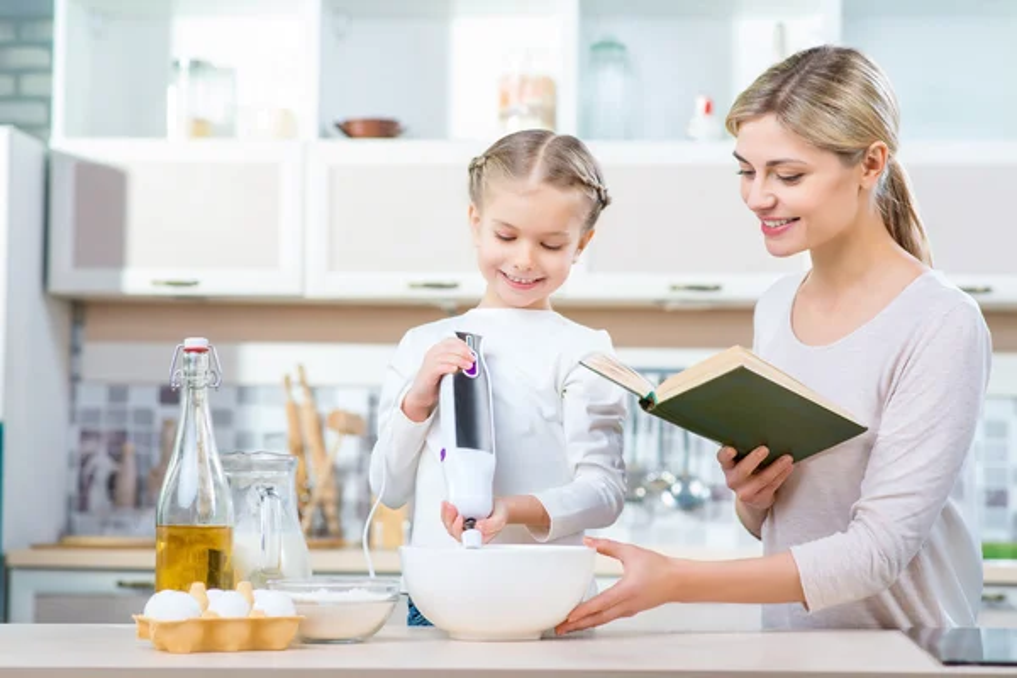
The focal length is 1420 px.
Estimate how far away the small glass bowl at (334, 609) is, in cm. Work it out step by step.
Edges: (269, 587), (399, 587)
True span ~ 13.2 cm
Span in pixels = 399 - 269 = 130 px
Depth = focal length * true span / span in pixels = 1420 * 13.2 / 130 = 144.2 cm
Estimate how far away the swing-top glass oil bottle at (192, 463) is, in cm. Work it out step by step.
Edges: (189, 338), (194, 583)
True span ~ 26.5 cm
Span in pixels = sqrt((194 - 189)**2 + (583 - 338)**2) = 245 px
Depth = focal length * true span / span in pixels = 1420 * 26.5 / 245 = 153.6 cm
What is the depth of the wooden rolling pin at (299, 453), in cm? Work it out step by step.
Edges: (285, 375), (301, 512)
True span ~ 38.8 cm
Span in pixels = sqrt((301 - 285)**2 + (512 - 375)**2) = 138 px
Depth = focal length * true span / span in pixels = 1420 * 38.8 / 138 = 399.2 cm
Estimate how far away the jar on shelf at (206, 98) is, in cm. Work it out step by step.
Edges: (202, 59), (202, 138)
True span ~ 21.7 cm
Span in pixels = 138 - 59 = 79 px
Depth = focal length * true span / span in pixels = 1420 * 21.7 / 79 = 390.1 cm
